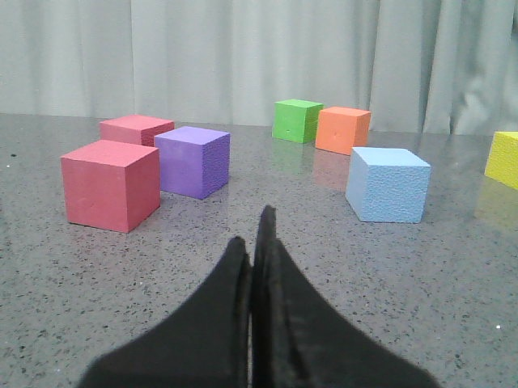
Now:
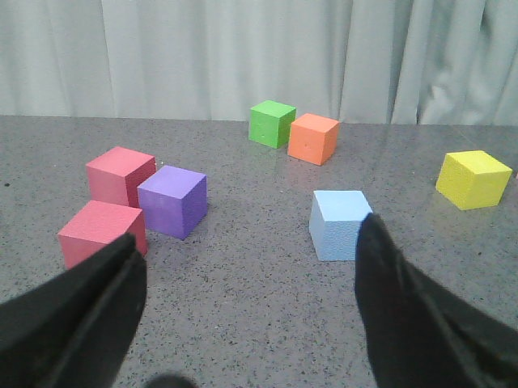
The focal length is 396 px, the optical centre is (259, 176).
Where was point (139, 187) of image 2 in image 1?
[156, 137]
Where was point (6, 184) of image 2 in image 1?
[13, 155]
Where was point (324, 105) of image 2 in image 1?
hidden
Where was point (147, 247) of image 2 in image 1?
[160, 202]
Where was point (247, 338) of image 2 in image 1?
hidden
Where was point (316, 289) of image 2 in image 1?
[361, 243]
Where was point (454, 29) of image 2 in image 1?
[484, 33]
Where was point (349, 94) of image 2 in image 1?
[377, 99]
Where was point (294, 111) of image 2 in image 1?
[321, 105]
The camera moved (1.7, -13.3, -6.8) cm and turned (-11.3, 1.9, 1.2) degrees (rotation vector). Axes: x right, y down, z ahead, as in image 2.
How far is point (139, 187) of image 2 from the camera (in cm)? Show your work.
Same point in image 1: (156, 137)
Lens distortion: small
Corrected for the turn = (156, 137) rotated by (11.3, -1.9, -1.2) degrees = (136, 57)
Disparity in y = 57 - 187 = -130 px
Pixels from centre = 57 - 176 = -119 px
Depth = (focal length * move down - pixels from centre * move ahead) / disparity = (396 * (-13.3) - (-119) * (-6.8)) / (-130) = (-5266.8 - 809.2) / (-130) = -6076 / (-130) = 46.7 cm
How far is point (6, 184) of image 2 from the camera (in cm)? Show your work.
Same point in image 1: (13, 155)
Lens distortion: small
Corrected for the turn = (13, 155) rotated by (11.3, -1.9, -1.2) degrees = (-15, 79)
Disparity in y = 79 - 184 = -105 px
Pixels from centre = 79 - 176 = -97 px
Depth = (focal length * move down - pixels from centre * move ahead) / disparity = (396 * (-13.3) - (-97) * (-6.8)) / (-105) = (-5266.8 - 659.6) / (-105) = -5926.4 / (-105) = 56.4 cm
